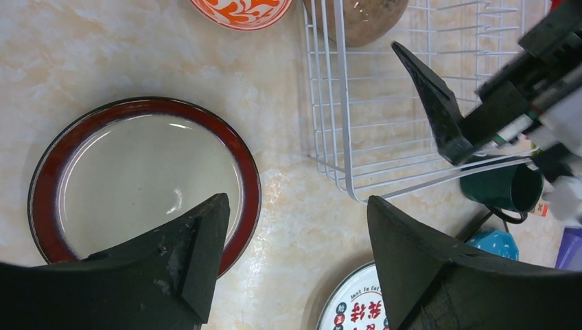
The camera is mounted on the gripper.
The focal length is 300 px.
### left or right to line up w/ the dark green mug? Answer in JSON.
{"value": "right"}

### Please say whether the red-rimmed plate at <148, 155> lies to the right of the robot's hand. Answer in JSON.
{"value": false}

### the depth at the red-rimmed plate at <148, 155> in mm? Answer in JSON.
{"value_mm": 290}

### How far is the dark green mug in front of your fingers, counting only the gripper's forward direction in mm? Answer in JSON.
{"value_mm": 172}

